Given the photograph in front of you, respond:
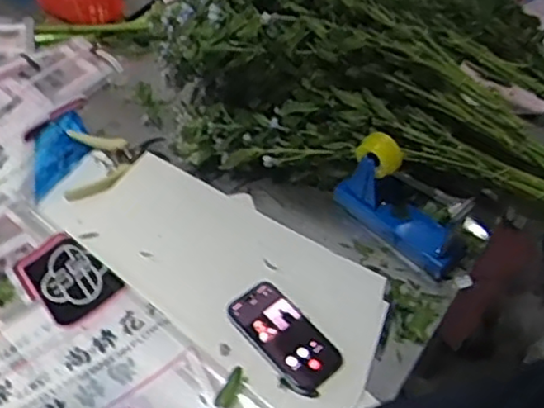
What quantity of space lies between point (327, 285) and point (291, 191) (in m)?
0.164

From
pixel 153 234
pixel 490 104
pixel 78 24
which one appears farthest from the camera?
pixel 78 24

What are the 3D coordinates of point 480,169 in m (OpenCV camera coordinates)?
(0.260, -0.043, 0.813)

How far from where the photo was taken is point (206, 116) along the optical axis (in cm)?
92.5

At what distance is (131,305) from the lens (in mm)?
833

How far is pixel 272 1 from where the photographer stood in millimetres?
860

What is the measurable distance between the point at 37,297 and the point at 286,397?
0.343m

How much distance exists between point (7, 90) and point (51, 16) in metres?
0.205

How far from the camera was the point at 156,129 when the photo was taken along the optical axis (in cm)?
100.8

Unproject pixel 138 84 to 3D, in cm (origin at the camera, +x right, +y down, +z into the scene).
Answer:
(-22.4, -20.0, 110.9)

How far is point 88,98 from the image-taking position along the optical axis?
3.554 ft

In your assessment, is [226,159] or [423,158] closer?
[423,158]

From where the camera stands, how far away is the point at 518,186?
0.808 metres

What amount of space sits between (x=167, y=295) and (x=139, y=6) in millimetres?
605

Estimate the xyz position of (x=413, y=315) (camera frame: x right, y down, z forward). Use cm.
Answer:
(17.6, 14.0, 81.8)

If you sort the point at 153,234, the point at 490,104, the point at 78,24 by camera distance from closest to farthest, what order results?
the point at 490,104
the point at 153,234
the point at 78,24

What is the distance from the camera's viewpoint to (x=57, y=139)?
100.2 centimetres

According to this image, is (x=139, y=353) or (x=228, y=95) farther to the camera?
(x=228, y=95)

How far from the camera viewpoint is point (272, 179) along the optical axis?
3.130 feet

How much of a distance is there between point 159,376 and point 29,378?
0.494ft

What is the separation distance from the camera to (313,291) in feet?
2.738

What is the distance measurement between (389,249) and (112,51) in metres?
0.602
